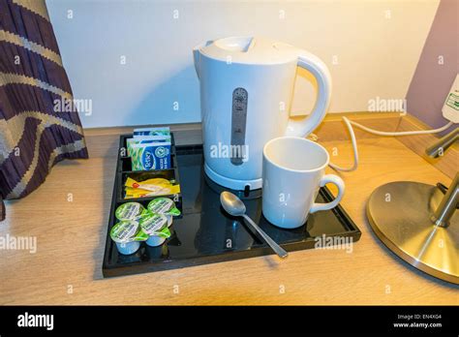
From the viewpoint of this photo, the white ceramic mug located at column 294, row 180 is 0.511 meters away.
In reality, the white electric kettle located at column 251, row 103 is 0.200 meters wide.
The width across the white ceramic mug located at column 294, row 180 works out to 0.116 meters.
